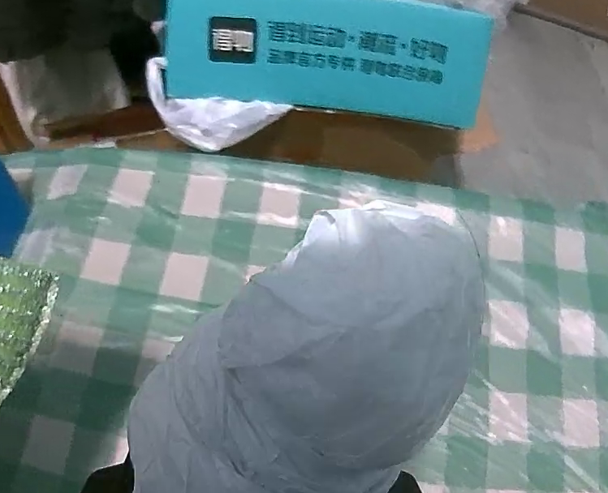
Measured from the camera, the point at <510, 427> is 0.304 m away.
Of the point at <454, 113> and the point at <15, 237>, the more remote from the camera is the point at <454, 113>.
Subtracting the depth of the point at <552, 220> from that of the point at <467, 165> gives 0.590 m.
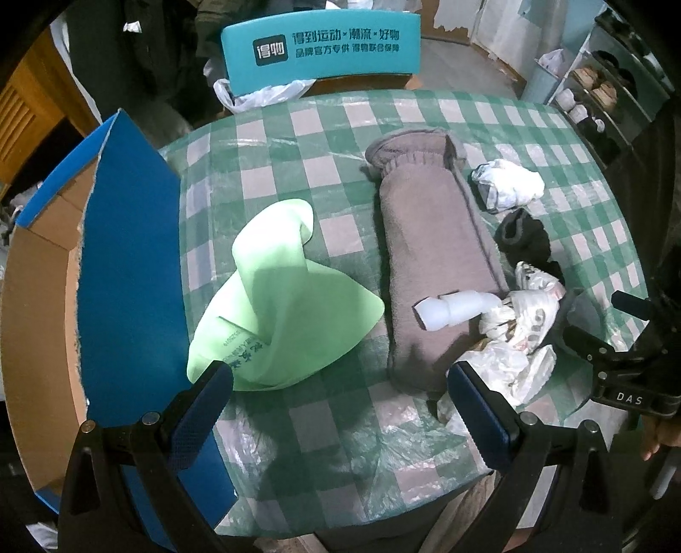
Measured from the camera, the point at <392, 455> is 0.158 m away.
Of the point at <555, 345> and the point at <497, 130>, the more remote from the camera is the point at <497, 130>.
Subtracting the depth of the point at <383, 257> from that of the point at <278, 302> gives -0.057 m.
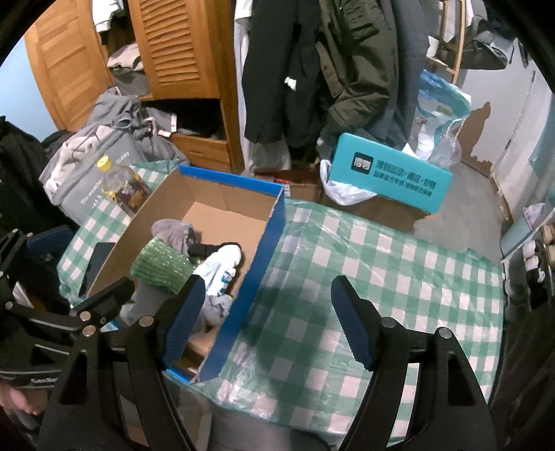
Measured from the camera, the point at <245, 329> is 0.306 m away.
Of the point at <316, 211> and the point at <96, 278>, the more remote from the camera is the point at <316, 211>.
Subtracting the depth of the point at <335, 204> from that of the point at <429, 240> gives 0.173 m.
